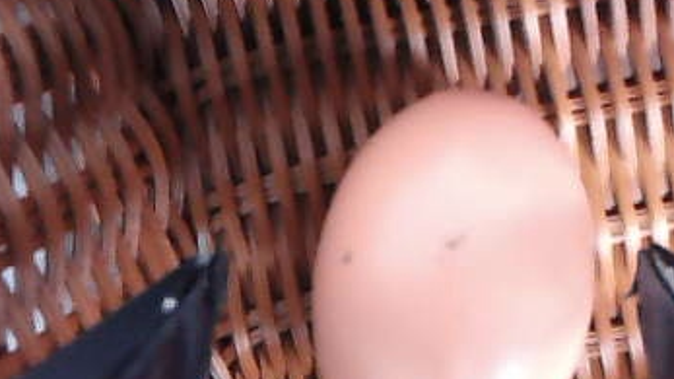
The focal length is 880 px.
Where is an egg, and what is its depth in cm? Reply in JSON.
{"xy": [455, 259], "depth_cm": 12.2}
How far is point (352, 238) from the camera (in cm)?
12.6
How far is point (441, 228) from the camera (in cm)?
12.2
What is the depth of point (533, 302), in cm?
12.4
